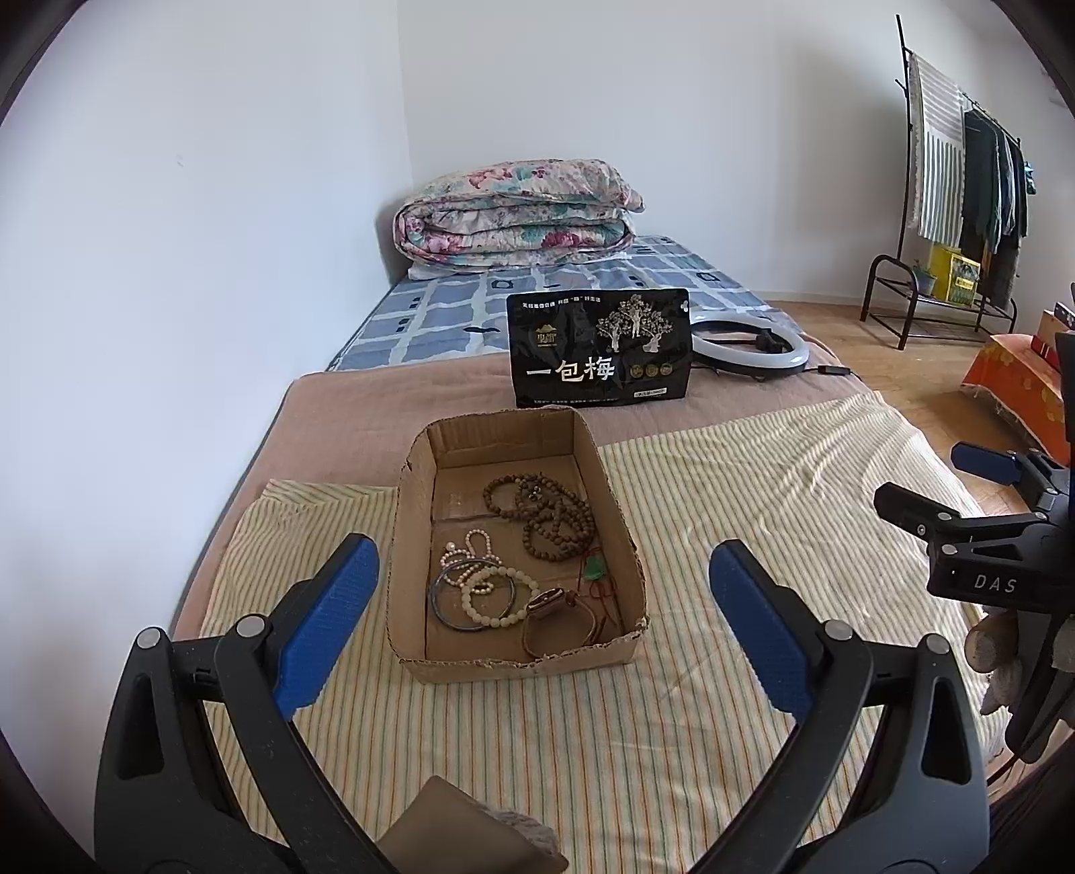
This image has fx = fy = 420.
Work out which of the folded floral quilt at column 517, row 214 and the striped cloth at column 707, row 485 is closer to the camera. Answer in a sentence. Of the folded floral quilt at column 517, row 214 and the striped cloth at column 707, row 485, the shallower in depth is the striped cloth.
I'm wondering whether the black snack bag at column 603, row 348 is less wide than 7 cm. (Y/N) N
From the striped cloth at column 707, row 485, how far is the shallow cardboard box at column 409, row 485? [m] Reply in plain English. Straight-line distance, the striped cloth at column 707, row 485 to the shallow cardboard box at column 409, row 485: 0.301 m.
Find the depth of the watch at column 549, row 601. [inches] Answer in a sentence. Looking through the camera, the watch at column 549, row 601 is about 11.3 in away.
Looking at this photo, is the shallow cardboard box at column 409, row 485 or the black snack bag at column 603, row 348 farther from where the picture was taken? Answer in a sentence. Between the shallow cardboard box at column 409, row 485 and the black snack bag at column 603, row 348, the object deeper in the scene is the black snack bag.
